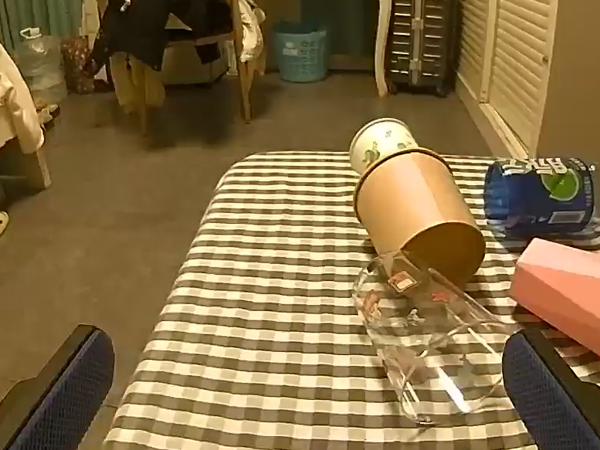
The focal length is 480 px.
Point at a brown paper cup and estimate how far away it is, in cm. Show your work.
Location: (412, 208)
Opposite edges: (375, 247), (464, 200)
Apparent size = sqrt((464 - 375)^2 + (247 - 200)^2) = 101 px
True size: about 7.3 cm
Depth = focal length * true size / apparent size = 480 * 7.3 / 101 = 34.7 cm
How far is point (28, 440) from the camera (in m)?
0.064
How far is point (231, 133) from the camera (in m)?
2.010
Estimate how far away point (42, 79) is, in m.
2.380
